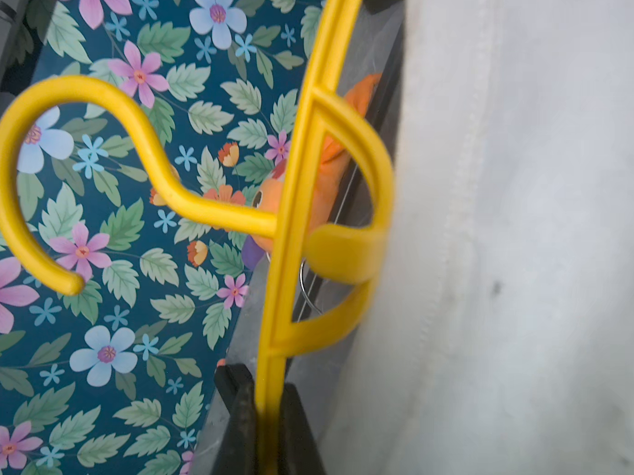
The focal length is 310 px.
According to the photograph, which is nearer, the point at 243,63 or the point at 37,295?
the point at 37,295

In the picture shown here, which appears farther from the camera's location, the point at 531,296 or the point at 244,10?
the point at 244,10

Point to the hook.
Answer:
(153, 159)

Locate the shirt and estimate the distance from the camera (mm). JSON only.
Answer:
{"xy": [561, 234], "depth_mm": 78}

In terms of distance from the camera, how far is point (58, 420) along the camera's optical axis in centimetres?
38.9

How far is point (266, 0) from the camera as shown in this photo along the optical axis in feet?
1.55

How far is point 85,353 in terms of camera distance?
1.296ft

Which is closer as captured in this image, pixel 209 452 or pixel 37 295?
pixel 37 295

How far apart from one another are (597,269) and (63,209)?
0.47 meters

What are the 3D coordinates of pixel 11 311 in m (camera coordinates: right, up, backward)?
(-0.382, -0.087, -0.335)

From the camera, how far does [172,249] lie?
17.54 inches

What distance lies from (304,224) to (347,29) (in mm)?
40

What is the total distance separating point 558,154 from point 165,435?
1.993 feet

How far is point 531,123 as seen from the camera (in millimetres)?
76

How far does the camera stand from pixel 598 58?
71 millimetres

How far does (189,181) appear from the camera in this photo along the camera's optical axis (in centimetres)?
44.4

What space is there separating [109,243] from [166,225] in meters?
0.08

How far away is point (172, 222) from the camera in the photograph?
43.9cm

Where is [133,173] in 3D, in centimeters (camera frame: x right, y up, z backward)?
(-25.8, 8.4, -39.4)
